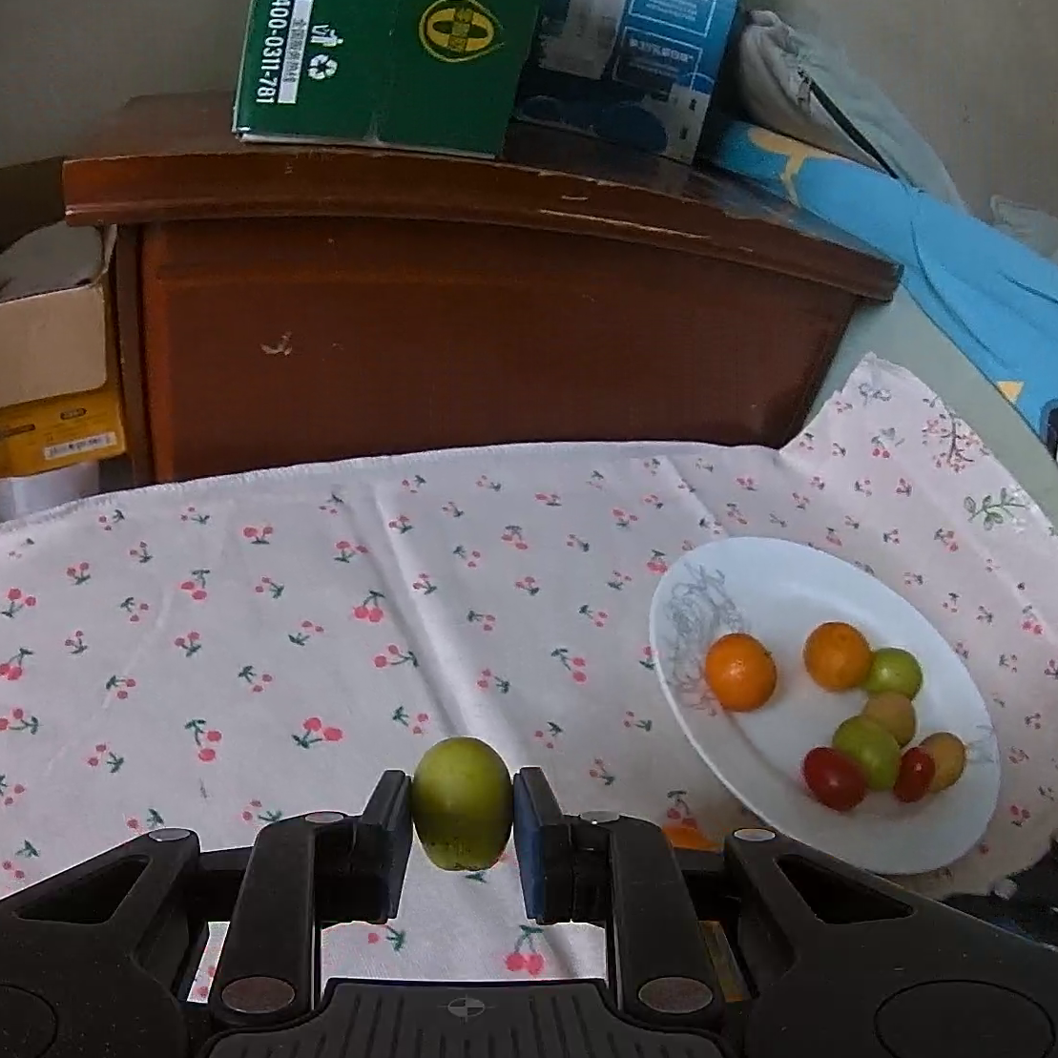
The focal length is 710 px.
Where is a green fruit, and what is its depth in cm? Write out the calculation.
Pixel: (459, 793)
Edges: (460, 737), (460, 870)
Span in pixels = 870 − 737 = 133 px
Physical span ≈ 2.8 cm
Depth = focal length × physical span / span in pixels = 710 × 2.8 / 133 = 14.9 cm
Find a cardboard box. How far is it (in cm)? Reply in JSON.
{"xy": [25, 371], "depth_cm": 37.4}
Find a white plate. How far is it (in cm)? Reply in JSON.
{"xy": [766, 587], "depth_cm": 36.3}
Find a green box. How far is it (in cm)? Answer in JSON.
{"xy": [359, 49], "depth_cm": 21.6}
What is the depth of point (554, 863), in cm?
10.2
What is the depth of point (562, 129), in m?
0.48
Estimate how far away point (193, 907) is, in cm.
8.4
